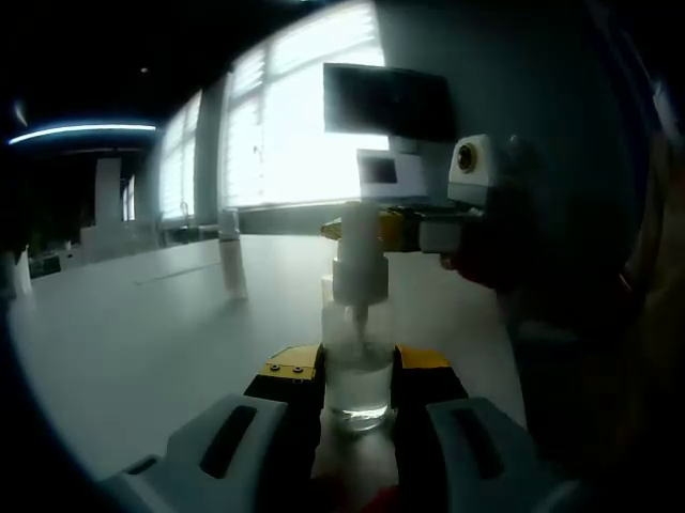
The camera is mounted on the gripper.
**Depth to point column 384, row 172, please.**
Point column 384, row 172 sits about 97.1 centimetres away.

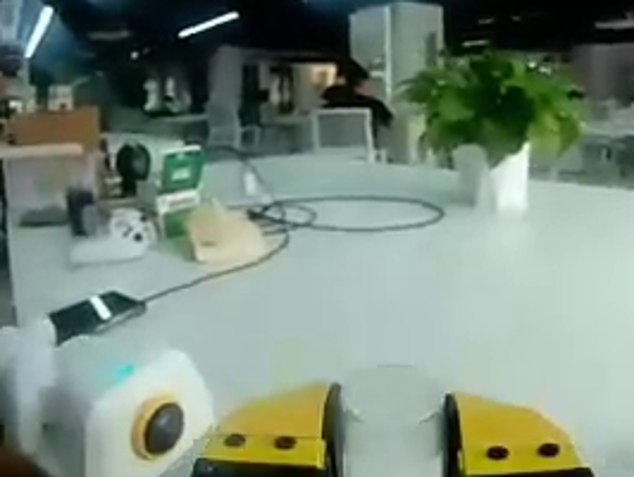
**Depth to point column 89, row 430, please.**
Point column 89, row 430 sits about 14.9 centimetres away.

